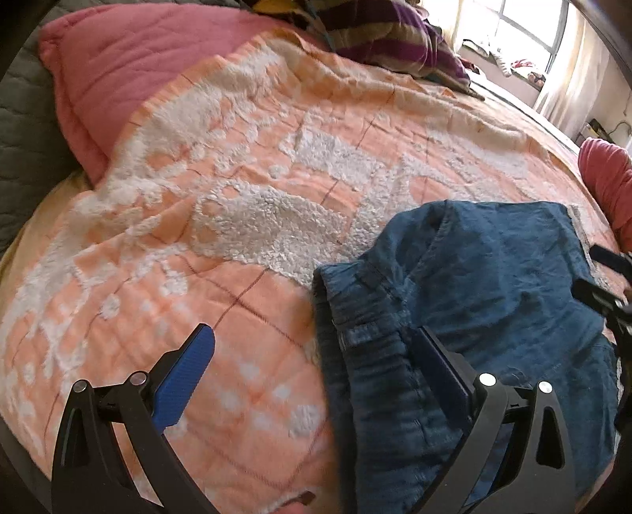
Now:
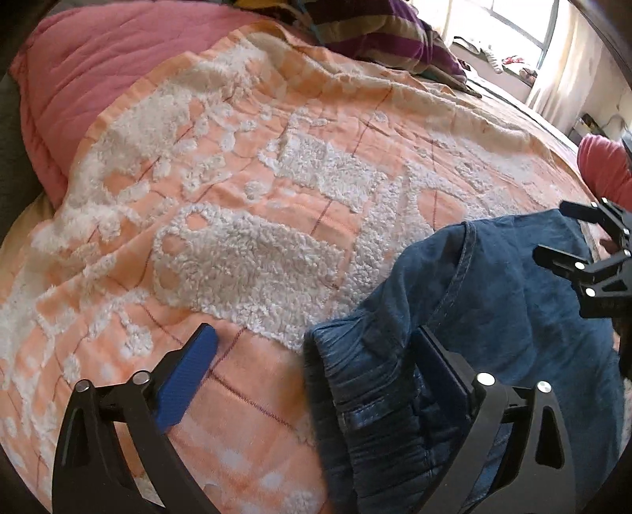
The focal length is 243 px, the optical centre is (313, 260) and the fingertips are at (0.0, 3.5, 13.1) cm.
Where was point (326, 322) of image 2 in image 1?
[330, 264]
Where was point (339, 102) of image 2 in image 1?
[347, 103]
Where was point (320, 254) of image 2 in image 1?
[328, 218]
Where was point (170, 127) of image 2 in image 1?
[204, 119]
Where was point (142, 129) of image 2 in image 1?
[181, 119]
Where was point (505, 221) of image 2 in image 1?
[487, 205]
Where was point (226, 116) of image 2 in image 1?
[250, 112]
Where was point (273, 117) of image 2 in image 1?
[289, 114]
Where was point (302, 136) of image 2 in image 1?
[315, 131]
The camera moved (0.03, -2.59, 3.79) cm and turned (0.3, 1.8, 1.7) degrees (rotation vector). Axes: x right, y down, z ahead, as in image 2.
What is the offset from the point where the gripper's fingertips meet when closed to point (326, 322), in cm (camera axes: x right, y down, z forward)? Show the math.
Same point in image 1: (330, 264)
Lens distortion: small
With the camera's turn undone = (330, 264) rotated by (-0.3, -1.8, -1.7) degrees = (322, 265)
Parallax in y = 265 - 322 = -57 px
Pixels from centre = 265 - 260 = 5 px
Depth = (focal length * move down - pixels from centre * move ahead) / parallax = (243 * (-2.59) - 5 * 3.79) / (-57) = (-629.37 - 18.95) / (-57) = -648.32 / (-57) = 11.4 cm
Right of the camera = (x - centre x) * depth / focal length = (326 - 313) * 11.4 / 243 = 0.6 cm
Down from the camera = (y - centre y) * depth / focal length = (322 - 260) * 11.4 / 243 = 2.9 cm
Offset = (right, down, depth) - fingertips = (0.6, 2.9, 11.4) - (0.0, 3.5, 13.1) = (0.6, -0.6, -1.7) cm
If I closed now, would that point be between the fingertips? yes
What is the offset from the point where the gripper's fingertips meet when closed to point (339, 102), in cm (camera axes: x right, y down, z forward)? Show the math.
Same point in image 1: (347, 103)
Lens distortion: too large to triangulate
Depth ≈ 25.7 cm
Right of the camera ≈ 3.2 cm
Down from the camera ≈ -19.7 cm
Offset = (right, down, depth) - fingertips = (3.2, -19.7, 25.7) - (0.0, 3.5, 13.1) = (3.2, -23.2, 12.6) cm
If I closed now, would that point be between the fingertips? no
